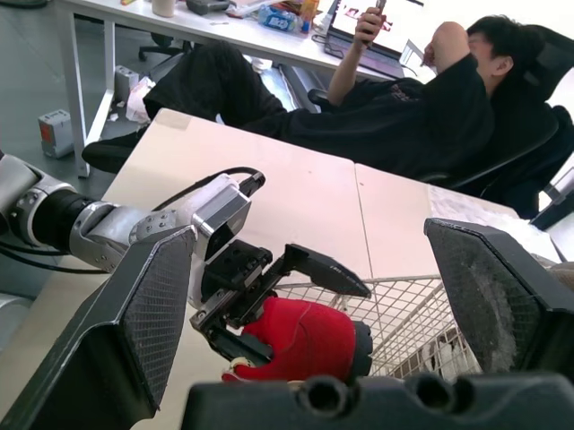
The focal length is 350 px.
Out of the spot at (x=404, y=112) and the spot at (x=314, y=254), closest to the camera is the spot at (x=314, y=254).
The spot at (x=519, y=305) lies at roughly 65 mm from the camera.
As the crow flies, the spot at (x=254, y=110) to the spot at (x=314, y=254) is 927 mm.
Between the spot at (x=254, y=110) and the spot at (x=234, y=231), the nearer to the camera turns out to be the spot at (x=234, y=231).
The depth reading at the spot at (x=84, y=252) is 314 mm.
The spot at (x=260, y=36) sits 1202 mm from the camera.
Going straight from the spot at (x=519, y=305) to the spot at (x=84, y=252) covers 337 mm.
